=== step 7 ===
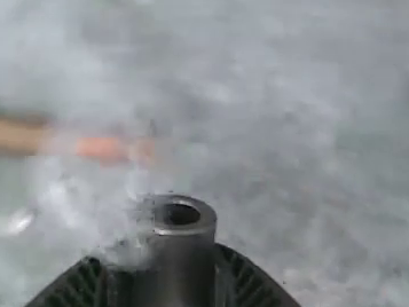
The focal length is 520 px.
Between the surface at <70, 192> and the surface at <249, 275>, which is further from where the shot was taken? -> the surface at <70, 192>
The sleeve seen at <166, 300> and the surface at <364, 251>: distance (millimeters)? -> around 79 mm
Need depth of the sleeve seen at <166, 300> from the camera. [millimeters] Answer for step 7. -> around 112 mm
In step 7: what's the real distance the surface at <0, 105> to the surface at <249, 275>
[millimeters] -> around 85 mm
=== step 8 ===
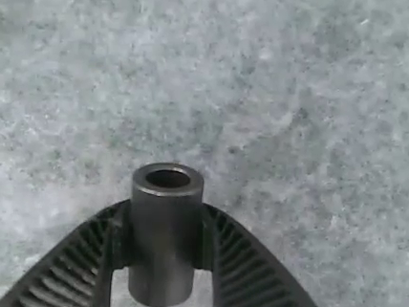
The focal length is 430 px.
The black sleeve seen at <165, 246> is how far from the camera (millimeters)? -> around 114 mm
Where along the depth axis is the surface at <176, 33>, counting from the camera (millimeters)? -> around 146 mm
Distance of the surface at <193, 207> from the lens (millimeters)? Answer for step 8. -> around 114 mm
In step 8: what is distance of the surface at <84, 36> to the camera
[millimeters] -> around 143 mm
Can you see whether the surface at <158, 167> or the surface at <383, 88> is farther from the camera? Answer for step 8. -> the surface at <383, 88>
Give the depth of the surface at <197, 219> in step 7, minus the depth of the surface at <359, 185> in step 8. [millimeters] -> -36 mm
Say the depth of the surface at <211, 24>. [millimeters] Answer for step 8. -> around 147 mm
